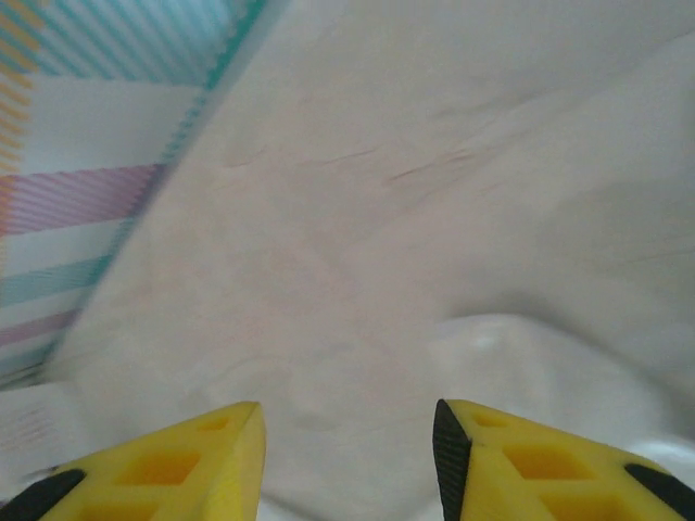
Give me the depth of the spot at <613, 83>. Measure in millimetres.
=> It's about 119 mm away.
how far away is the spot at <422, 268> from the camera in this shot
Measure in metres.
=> Depth: 0.177 m.
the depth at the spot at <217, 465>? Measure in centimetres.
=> 6.5 cm, roughly.
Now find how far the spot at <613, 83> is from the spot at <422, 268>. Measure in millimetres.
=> About 89 mm apart.
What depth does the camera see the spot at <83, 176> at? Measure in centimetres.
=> Approximately 28.6 cm.
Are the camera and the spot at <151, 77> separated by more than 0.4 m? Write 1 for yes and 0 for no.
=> 0
